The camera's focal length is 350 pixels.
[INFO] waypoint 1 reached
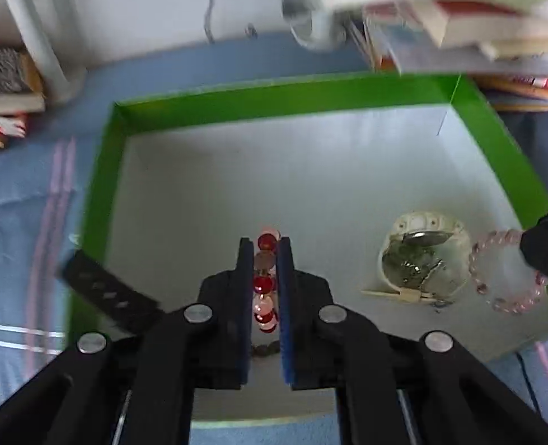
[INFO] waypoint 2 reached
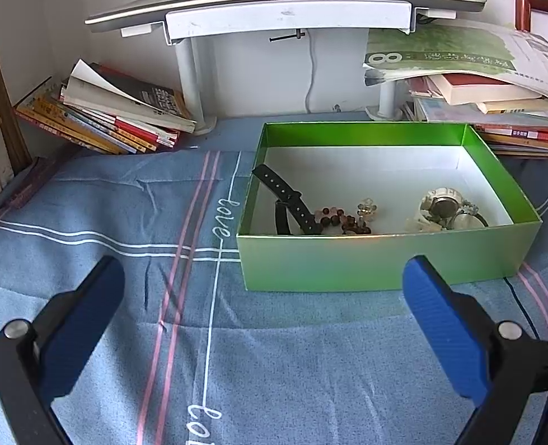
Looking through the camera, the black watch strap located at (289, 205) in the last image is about 29.7 cm away.
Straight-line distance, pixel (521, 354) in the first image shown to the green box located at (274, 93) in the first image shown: 26.0 cm.
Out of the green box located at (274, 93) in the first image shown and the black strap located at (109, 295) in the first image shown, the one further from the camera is the green box.
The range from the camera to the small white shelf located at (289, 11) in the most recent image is 27.4 cm.
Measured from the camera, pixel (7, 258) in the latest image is 34.7 cm away.
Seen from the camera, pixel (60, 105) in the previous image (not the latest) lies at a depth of 33.7 cm.
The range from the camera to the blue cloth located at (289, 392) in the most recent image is 24.0 cm.
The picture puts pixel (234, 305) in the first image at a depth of 9.3 cm.
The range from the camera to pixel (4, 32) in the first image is 30.1 cm.
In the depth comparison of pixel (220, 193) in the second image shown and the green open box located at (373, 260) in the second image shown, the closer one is the green open box located at (373, 260) in the second image shown.
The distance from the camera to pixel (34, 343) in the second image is 6.6 cm.
